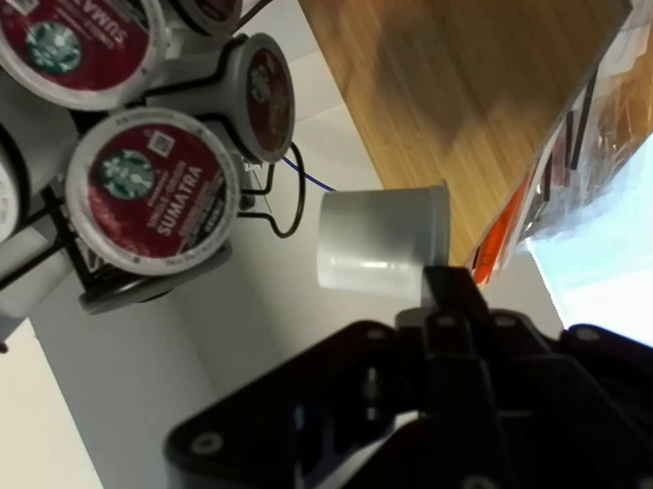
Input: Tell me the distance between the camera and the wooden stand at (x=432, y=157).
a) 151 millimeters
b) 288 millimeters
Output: b)
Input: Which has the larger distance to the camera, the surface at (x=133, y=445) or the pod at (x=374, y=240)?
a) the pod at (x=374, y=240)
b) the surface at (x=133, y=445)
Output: b)
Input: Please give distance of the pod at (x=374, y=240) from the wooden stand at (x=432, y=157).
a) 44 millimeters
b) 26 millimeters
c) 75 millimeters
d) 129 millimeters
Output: d)
